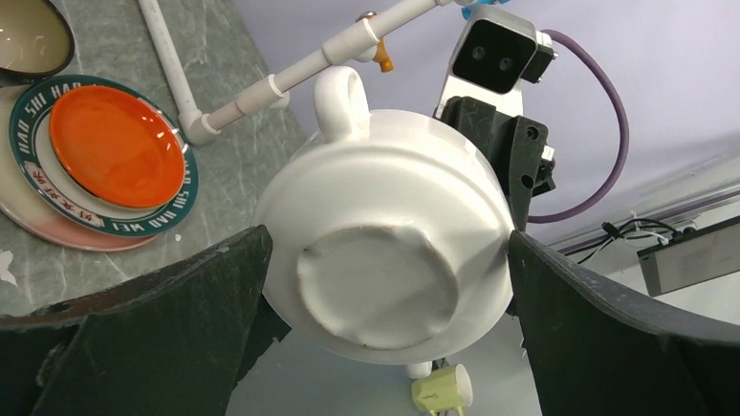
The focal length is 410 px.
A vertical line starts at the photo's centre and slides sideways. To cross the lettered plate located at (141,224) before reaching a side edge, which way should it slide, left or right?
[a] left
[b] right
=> [a] left
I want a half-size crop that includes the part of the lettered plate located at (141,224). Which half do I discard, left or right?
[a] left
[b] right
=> [b] right
